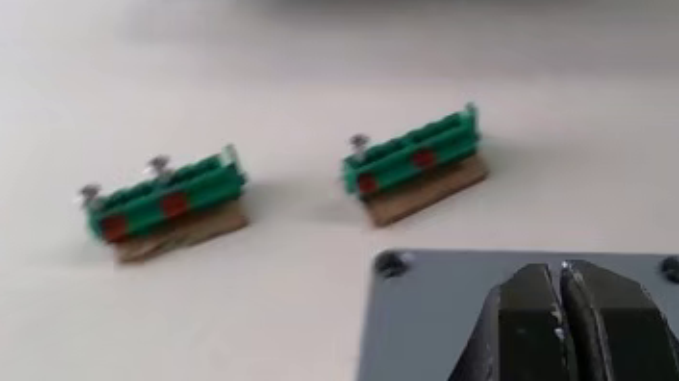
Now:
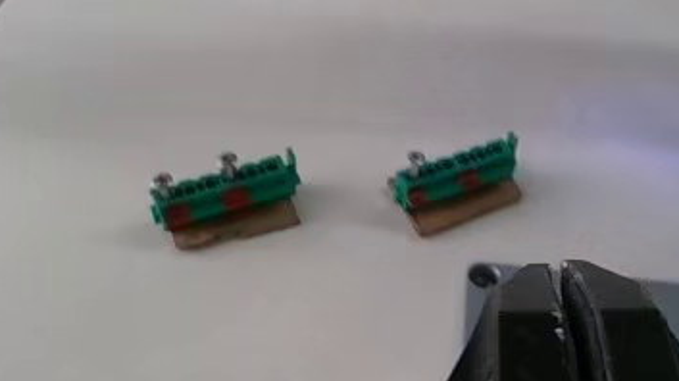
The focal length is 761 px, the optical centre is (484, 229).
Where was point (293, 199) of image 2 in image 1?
[241, 198]
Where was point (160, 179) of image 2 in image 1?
[88, 192]
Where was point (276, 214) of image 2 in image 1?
[221, 217]
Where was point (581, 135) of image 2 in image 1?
[557, 101]
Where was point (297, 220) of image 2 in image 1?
[244, 221]
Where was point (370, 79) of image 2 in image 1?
[327, 65]
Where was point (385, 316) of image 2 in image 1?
[333, 317]
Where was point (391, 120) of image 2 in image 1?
[348, 105]
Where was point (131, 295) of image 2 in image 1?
[69, 315]
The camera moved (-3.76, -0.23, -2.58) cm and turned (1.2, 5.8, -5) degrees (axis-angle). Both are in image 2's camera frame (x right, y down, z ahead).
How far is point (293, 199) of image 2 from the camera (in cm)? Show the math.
Same point in image 1: (241, 198)
Lens distortion: small
With the camera's turn undone = (241, 198) rotated by (-1.2, -5.8, 5) degrees = (156, 188)
Shift in x = 156 - 293 = -137 px
Pixels from centre = 156 - 484 = -328 px
Depth = (focal length * move right - pixels from centre * move ahead) / shift = (761 * (-3.76) - (-328) * (-2.58)) / (-137) = (-2861.36 - 846.24) / (-137) = -3707.6 / (-137) = 27.1 cm
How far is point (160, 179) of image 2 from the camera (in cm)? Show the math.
Same point in image 1: (88, 192)
Lens distortion: small
With the camera's turn undone = (88, 192) rotated by (-1.2, -5.8, 5) degrees = (-11, 166)
Shift in x = -11 - 160 = -171 px
Pixels from centre = -11 - 484 = -495 px
Depth = (focal length * move right - pixels from centre * move ahead) / shift = (761 * (-3.76) - (-495) * (-2.58)) / (-171) = (-2861.36 - 1277.1) / (-171) = -4138.46 / (-171) = 24.2 cm
